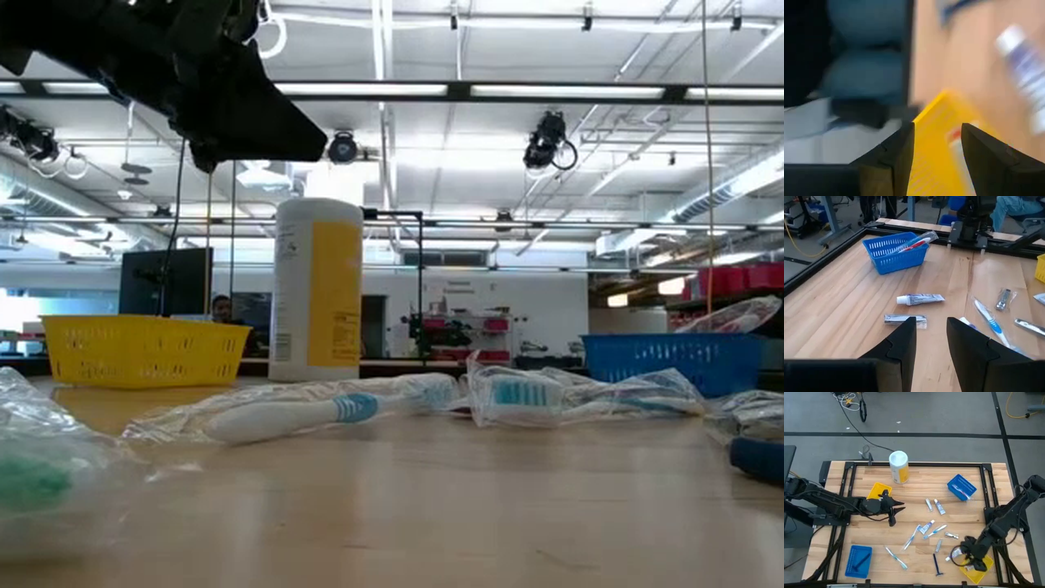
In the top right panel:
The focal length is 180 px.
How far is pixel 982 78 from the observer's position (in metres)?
0.20

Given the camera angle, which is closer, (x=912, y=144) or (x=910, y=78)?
(x=912, y=144)

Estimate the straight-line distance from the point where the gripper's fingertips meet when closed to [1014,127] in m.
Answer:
0.11

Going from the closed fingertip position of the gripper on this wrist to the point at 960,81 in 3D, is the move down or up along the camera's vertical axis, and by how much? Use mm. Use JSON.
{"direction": "up", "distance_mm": 39}

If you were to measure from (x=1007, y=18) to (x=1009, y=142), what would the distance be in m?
0.13

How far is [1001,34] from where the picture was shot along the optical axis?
186mm

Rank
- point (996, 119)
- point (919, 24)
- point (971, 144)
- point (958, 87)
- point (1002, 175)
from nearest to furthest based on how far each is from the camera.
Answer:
point (1002, 175)
point (971, 144)
point (996, 119)
point (958, 87)
point (919, 24)

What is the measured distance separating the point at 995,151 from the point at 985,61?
5.91 inches

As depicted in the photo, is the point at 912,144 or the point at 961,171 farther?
the point at 961,171

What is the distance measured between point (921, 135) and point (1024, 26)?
0.15 meters

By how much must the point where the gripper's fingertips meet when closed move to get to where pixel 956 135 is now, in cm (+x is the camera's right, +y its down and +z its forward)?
(2.7, 2.1, 7.6)

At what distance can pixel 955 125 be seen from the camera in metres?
0.18

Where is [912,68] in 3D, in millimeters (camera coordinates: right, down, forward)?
(-2, -42, 250)

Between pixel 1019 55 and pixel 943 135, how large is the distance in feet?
0.37

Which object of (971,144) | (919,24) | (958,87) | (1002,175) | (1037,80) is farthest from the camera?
(919,24)

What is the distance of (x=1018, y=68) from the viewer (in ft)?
0.56

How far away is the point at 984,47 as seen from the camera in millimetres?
196

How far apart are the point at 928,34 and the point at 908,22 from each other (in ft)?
0.14

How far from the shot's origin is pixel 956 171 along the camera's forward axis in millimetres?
185

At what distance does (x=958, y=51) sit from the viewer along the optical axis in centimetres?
21.4

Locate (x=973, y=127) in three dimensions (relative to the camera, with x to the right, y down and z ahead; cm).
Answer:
(3.2, 1.6, 9.5)

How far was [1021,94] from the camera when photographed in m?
0.17

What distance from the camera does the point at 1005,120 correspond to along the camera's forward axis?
181 millimetres

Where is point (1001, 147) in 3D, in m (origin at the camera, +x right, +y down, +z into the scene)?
(0.036, 0.020, 0.070)

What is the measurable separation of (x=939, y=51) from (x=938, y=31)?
0.088ft

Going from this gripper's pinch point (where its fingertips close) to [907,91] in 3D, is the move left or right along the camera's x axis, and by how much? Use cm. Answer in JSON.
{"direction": "left", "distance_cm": 2.6}

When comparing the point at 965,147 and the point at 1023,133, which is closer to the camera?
the point at 965,147
